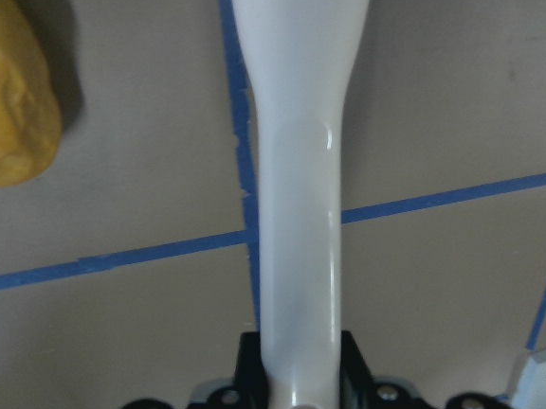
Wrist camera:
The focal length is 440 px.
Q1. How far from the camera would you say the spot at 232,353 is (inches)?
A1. The depth is 12.9 in.

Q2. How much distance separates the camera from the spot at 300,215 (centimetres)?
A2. 11.2 cm, roughly.

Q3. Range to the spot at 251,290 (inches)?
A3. It's 11.8 in away.

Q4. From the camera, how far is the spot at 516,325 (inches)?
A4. The spot at 516,325 sits about 15.5 in away.

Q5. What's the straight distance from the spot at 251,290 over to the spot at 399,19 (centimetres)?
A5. Close to 18.9 cm.

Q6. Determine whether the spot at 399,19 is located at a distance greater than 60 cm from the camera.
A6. No

